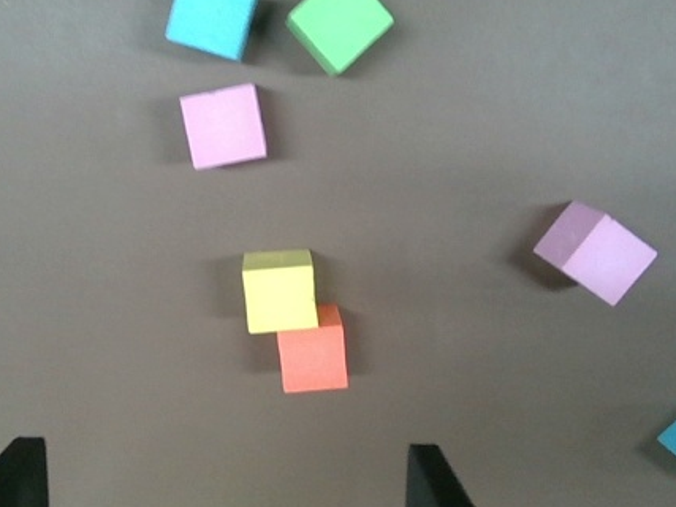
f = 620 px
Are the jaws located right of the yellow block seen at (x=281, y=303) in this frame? no
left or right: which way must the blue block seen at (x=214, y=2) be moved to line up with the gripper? right
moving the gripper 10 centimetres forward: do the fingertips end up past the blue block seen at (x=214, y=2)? no
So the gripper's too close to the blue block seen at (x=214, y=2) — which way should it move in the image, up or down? down
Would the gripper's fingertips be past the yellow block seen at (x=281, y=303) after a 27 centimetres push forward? no
